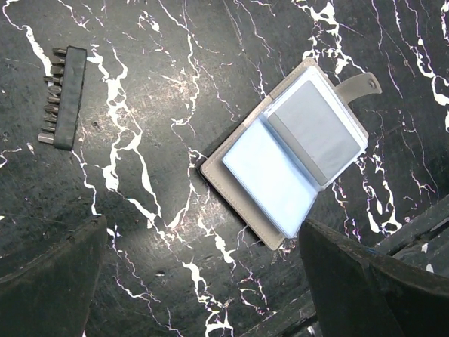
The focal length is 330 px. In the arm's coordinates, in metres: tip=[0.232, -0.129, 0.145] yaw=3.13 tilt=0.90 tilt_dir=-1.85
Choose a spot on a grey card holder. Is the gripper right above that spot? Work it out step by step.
Grey card holder: at (289, 155)
Where the gripper would land: (153, 201)
Offset right in the picture ≈ 0.124 m
Offset up in the picture ≈ 0.040 m
Picture right, in the arm's axes = (cos(yaw), sin(yaw)) = (cos(3.13), sin(3.13)) = (-1.000, 0.012)
Picture up, in the arm's axes = (-sin(yaw), cos(yaw)) = (-0.012, -1.000)
Move = offset right * picture right + offset up * picture up = 0.124 * (-1.000, 0.012) + 0.040 * (-0.012, -1.000) = (-0.124, -0.039) m
Target = tip + move = (0.232, -0.129) + (-0.124, -0.039) = (0.108, -0.168) m
Length of the move = sqrt((-0.124)^2 + (-0.039)^2) = 0.130 m
Lined up (within 0.02 m)? 0.130 >= 0.02, so no
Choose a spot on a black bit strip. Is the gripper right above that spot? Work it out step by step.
Black bit strip: at (65, 108)
Where the gripper would land: (153, 201)
Offset right in the picture ≈ -0.068 m
Offset up in the picture ≈ 0.072 m
Picture right, in the arm's axes = (cos(yaw), sin(yaw)) = (cos(3.13), sin(3.13)) = (-1.000, 0.012)
Picture up, in the arm's axes = (-sin(yaw), cos(yaw)) = (-0.012, -1.000)
Move = offset right * picture right + offset up * picture up = -0.068 * (-1.000, 0.012) + 0.072 * (-0.012, -1.000) = (0.067, -0.073) m
Target = tip + move = (0.232, -0.129) + (0.067, -0.073) = (0.299, -0.202) m
Length of the move = sqrt(0.067^2 + (-0.073)^2) = 0.099 m
Lined up (within 0.02 m)? 0.099 >= 0.02, so no
